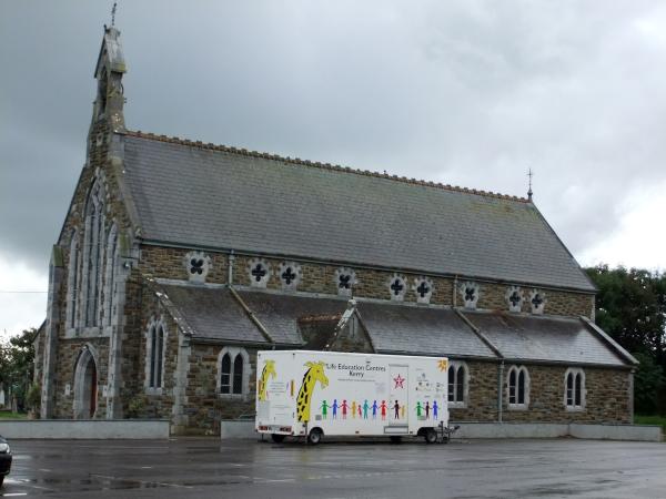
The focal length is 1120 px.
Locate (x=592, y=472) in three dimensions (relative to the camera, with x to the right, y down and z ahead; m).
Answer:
(6.01, 5.19, 26.08)

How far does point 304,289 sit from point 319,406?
13662 mm

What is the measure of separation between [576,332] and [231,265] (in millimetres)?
20397

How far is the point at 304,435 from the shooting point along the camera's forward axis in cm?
3688

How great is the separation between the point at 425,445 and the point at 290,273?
13.2 metres

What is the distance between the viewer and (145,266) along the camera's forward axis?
45750 millimetres

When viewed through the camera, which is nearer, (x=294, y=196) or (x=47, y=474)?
(x=47, y=474)

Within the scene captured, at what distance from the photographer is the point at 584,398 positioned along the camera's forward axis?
55.5m

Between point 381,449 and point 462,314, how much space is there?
20.9m

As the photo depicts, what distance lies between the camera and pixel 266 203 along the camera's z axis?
51344 millimetres

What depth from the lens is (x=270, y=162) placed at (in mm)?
53750

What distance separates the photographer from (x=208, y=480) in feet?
71.3

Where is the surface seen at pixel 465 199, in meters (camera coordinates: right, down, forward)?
(7.19, -2.74, 60.91)

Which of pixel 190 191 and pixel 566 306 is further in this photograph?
pixel 566 306

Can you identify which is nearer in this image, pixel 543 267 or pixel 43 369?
pixel 43 369

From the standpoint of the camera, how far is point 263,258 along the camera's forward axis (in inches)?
1928

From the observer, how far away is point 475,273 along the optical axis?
2211 inches

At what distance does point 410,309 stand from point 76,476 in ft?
105

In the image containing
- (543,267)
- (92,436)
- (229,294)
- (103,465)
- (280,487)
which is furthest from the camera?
(543,267)

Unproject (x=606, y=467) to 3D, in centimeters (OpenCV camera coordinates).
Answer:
(686, 547, 2819)

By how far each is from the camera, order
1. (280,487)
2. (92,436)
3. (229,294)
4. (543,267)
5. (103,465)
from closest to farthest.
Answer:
1. (280,487)
2. (103,465)
3. (92,436)
4. (229,294)
5. (543,267)

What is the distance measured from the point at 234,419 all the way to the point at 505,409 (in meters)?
15.4

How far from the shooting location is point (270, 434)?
3944cm
